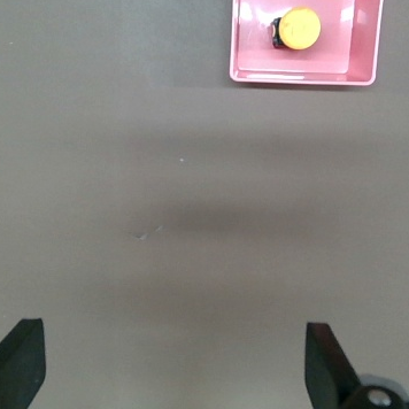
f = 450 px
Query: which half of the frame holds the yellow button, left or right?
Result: Right
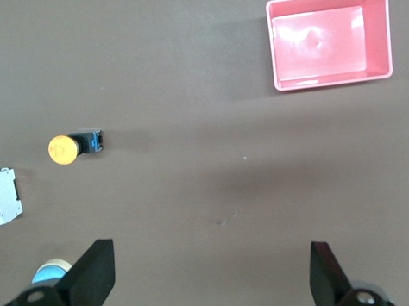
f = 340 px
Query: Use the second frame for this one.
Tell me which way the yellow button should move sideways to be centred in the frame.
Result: Right
